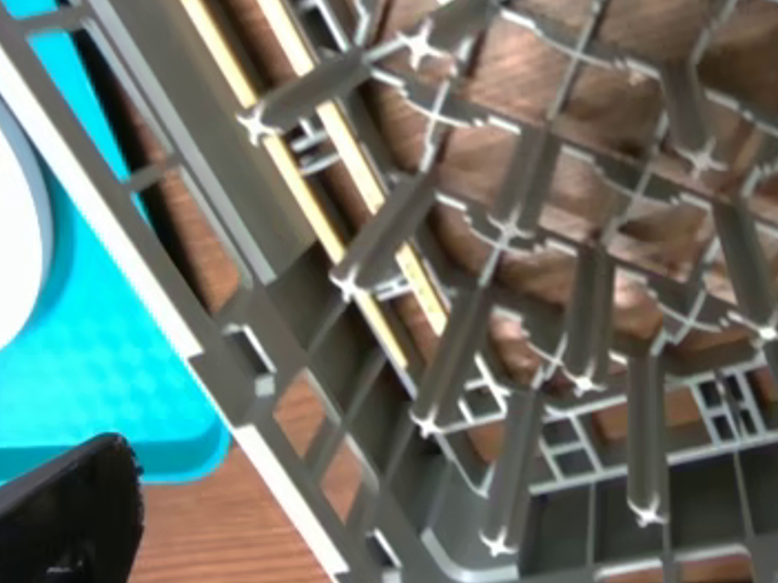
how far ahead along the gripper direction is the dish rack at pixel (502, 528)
About 10.3 cm, forward only.
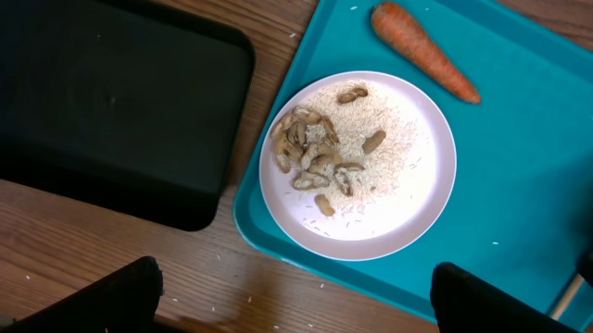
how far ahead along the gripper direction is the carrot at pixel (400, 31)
About 20.2 cm, forward only.
